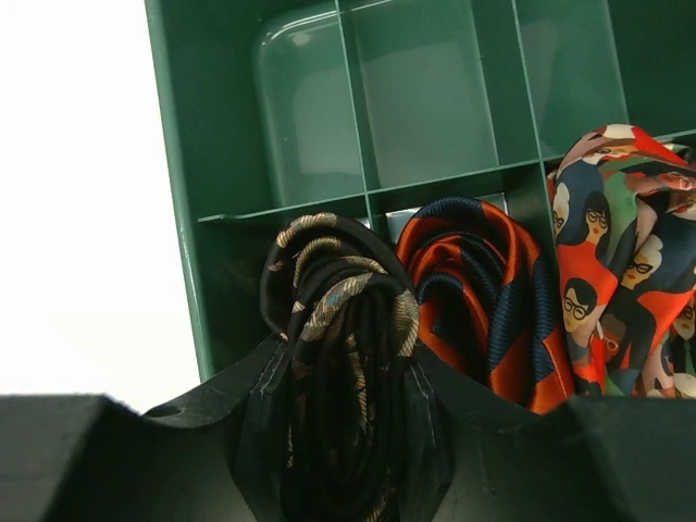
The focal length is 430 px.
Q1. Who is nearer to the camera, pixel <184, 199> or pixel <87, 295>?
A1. pixel <184, 199>

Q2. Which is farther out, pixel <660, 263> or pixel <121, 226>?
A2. pixel <121, 226>

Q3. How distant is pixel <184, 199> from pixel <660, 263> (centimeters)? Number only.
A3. 14.5

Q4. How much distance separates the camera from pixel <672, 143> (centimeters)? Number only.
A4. 13.6

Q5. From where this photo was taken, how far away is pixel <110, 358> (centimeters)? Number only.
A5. 24.2

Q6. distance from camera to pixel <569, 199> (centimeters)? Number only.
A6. 12.3

